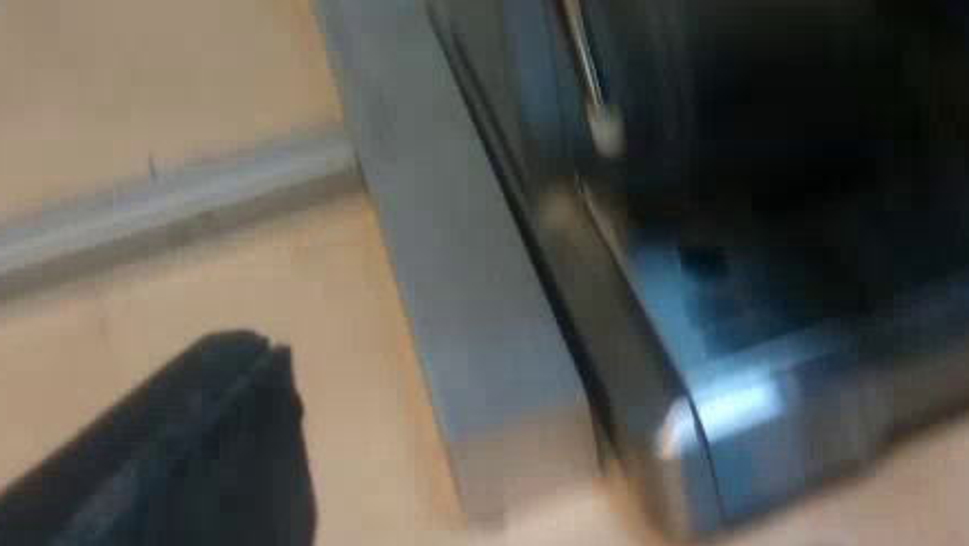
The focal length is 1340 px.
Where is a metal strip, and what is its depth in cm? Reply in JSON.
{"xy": [205, 200], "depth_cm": 59.6}
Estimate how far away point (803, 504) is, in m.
0.48
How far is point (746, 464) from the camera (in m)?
0.45
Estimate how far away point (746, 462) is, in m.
0.45
